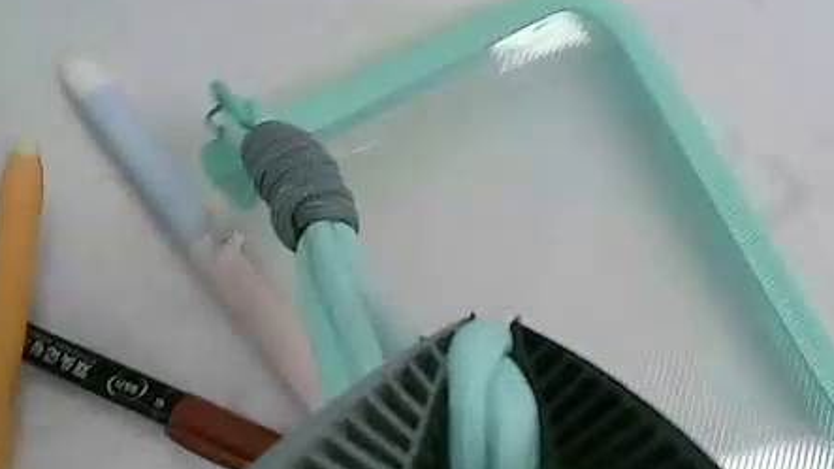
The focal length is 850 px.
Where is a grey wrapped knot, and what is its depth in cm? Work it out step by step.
Pixel: (296, 170)
Edge pixels: (261, 199), (336, 163)
Size in pixels = sqrt((336 - 261)^2 + (199 - 163)^2) = 83 px
True size: about 1.6 cm
Depth = focal length * true size / size in pixels = 850 * 1.6 / 83 = 16.4 cm
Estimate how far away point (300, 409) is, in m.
0.249
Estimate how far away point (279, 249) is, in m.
0.253
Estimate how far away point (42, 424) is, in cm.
25.2
